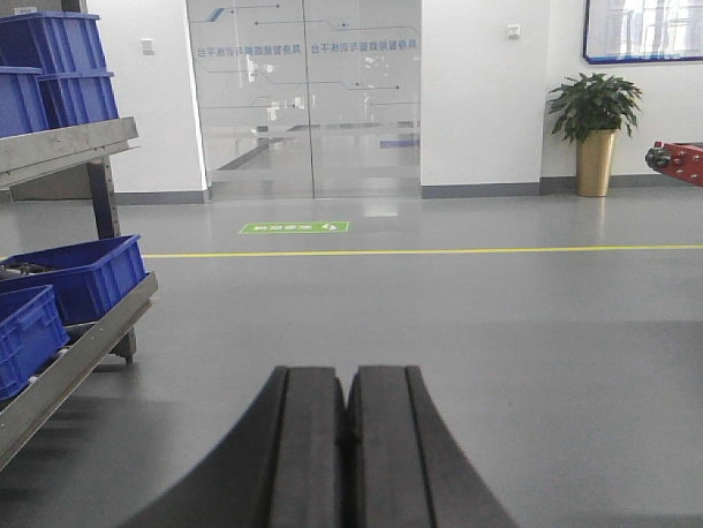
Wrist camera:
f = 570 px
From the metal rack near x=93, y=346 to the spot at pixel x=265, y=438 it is 5 feet.
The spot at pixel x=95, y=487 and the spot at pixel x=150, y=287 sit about 2 feet from each other.
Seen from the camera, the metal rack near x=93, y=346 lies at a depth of 5 feet.
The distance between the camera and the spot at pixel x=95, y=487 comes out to 5 feet.
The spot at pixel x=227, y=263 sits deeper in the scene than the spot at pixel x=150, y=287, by 4 feet.
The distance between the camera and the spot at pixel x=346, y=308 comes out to 8 feet.
